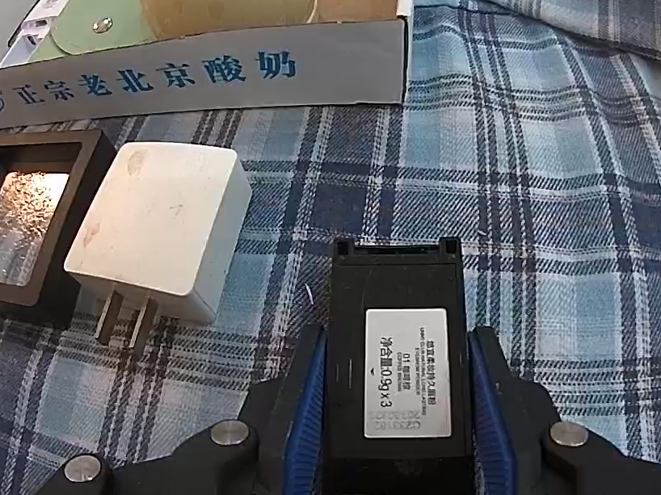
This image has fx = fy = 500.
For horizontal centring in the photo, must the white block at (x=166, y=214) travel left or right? right
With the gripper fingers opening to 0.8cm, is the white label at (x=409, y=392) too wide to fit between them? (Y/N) Y
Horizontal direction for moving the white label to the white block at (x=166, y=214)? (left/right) left
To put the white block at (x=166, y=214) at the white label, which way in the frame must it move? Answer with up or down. down
